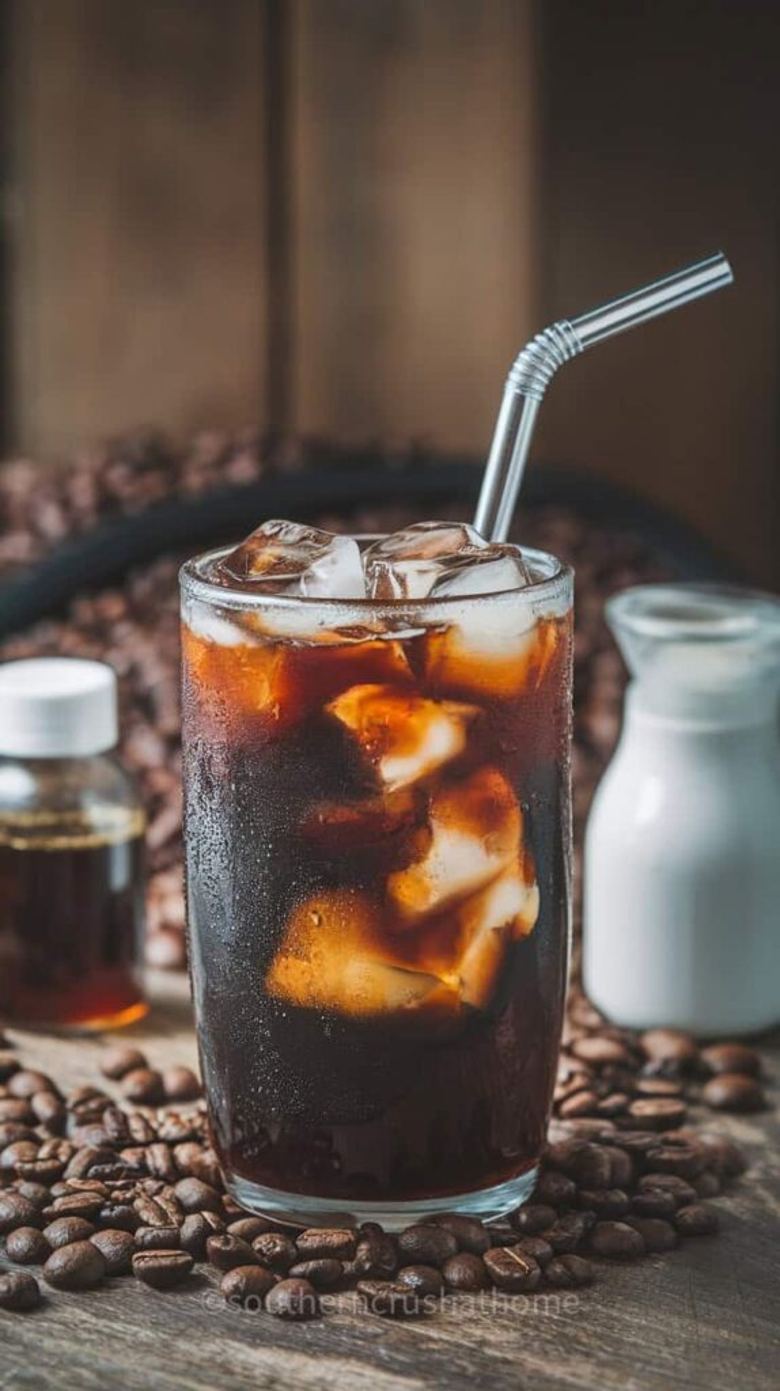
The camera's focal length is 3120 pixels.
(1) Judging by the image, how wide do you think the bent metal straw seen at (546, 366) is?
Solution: About 0.8 centimeters
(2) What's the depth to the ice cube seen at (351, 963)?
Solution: About 63.5 centimeters
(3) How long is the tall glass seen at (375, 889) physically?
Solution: About 12.6 centimeters
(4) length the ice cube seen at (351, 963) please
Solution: About 3.8 centimeters
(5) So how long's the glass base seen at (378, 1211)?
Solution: About 6.2 centimeters
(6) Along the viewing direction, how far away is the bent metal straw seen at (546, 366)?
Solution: About 66.4 centimeters
